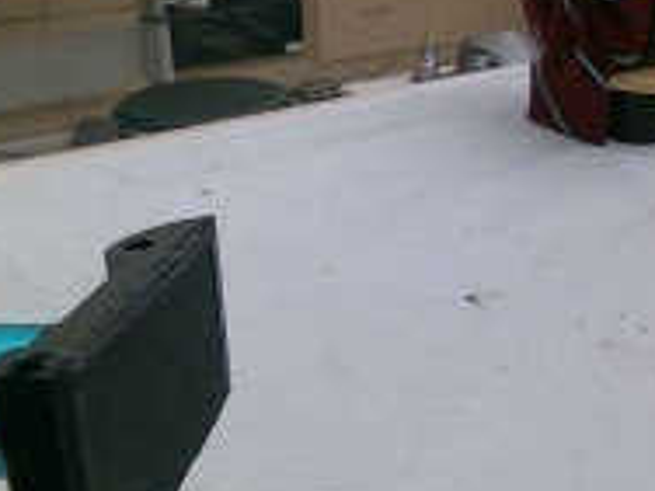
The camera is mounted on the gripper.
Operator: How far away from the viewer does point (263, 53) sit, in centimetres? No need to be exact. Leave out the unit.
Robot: 289
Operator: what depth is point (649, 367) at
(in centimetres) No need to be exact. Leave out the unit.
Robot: 22
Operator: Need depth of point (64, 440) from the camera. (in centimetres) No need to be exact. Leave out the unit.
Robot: 7
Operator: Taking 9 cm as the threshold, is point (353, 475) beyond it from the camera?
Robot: Yes
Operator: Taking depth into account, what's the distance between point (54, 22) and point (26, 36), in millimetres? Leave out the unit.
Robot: 82
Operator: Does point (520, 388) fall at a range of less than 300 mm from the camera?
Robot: Yes
